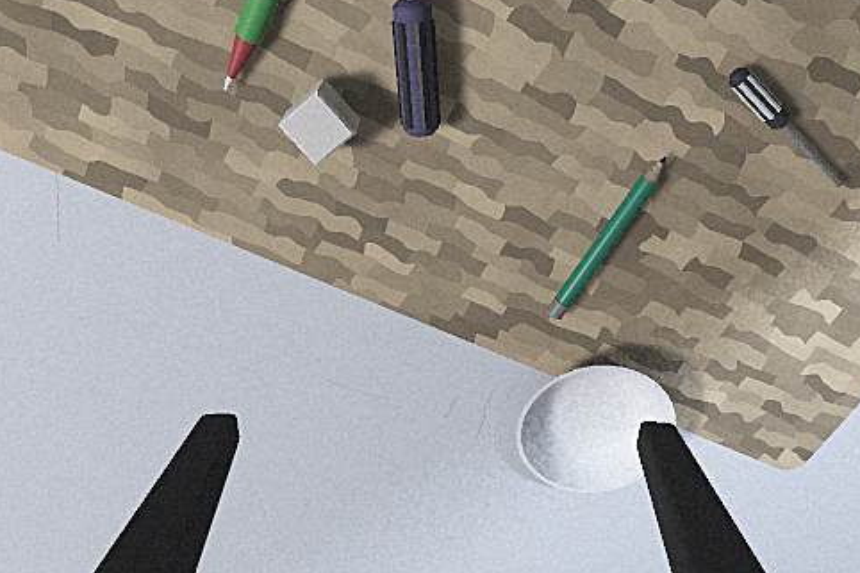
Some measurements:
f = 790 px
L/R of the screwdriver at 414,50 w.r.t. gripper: Left
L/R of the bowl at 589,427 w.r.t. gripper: Right
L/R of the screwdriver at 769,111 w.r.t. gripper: Right
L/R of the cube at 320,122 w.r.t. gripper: Left
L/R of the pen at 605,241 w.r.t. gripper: Right
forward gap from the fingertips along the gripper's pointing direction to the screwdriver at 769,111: 308 mm
